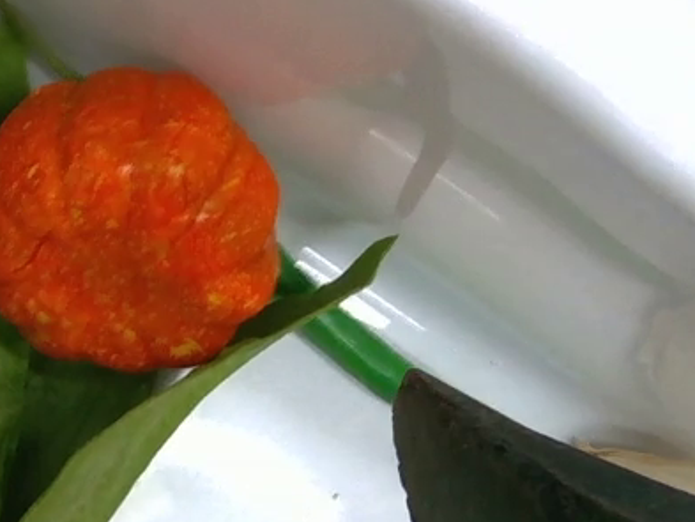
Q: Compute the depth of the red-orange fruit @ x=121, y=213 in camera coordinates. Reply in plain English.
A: About 15.7 cm.
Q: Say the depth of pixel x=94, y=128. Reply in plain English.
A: Its depth is about 15.5 cm.
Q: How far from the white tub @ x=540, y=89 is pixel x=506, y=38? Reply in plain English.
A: Straight line: 1.0 cm.
